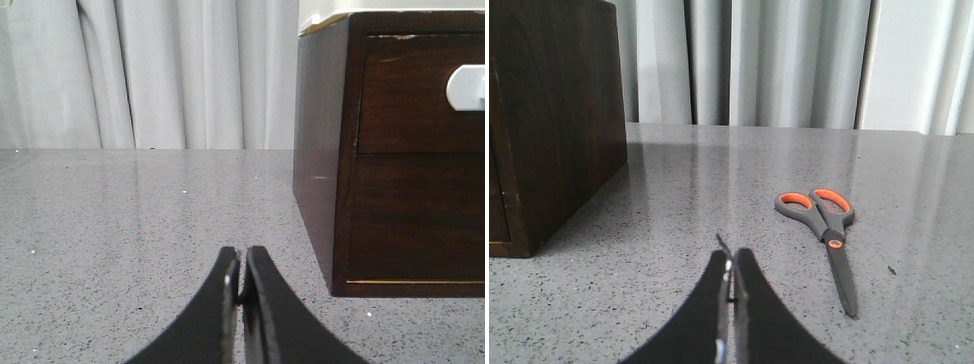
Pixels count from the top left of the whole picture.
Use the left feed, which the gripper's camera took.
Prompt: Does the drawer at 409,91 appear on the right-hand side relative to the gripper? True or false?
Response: true

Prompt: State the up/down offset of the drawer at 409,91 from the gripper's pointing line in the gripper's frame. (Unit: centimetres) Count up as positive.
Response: +3.1

